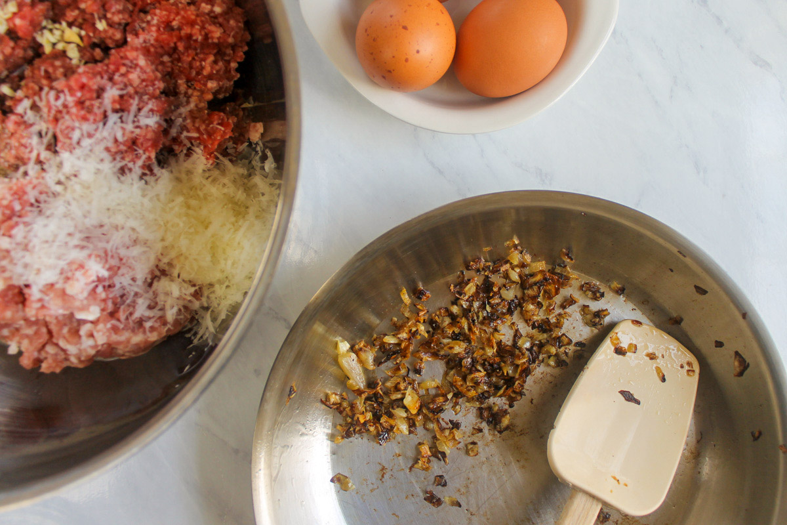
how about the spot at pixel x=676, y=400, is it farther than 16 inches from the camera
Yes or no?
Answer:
No
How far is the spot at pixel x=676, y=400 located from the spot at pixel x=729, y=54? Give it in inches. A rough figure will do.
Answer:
6 inches
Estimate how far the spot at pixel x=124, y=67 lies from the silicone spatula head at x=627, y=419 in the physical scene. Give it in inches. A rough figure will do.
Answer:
Roughly 10 inches.
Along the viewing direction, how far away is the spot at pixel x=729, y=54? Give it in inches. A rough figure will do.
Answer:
That's 10 inches.
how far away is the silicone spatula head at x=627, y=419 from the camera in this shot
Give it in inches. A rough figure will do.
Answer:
About 9 inches from the camera.
